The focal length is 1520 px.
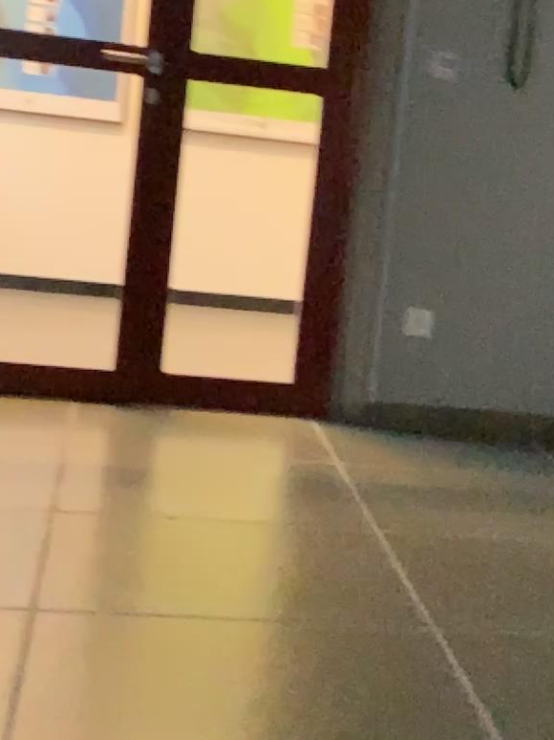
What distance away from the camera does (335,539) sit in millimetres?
3375

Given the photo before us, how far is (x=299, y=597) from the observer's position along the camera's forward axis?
2.93m

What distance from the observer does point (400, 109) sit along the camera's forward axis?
468cm

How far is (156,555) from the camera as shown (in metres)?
3.13

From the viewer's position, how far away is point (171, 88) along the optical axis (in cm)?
466

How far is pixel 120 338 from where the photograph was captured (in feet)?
15.7

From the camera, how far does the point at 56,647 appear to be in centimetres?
253

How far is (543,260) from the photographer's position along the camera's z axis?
189 inches
